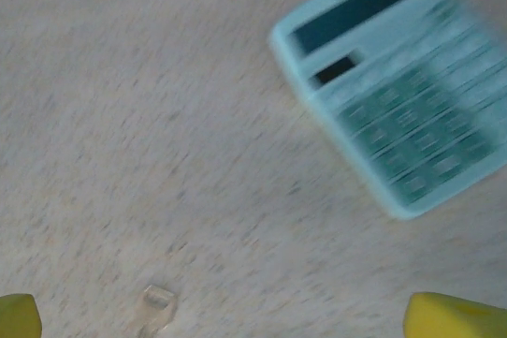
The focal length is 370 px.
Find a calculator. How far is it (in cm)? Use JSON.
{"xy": [398, 121], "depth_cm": 21.4}
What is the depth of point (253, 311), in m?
0.21
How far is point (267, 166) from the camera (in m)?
0.24
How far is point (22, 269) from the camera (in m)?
0.24
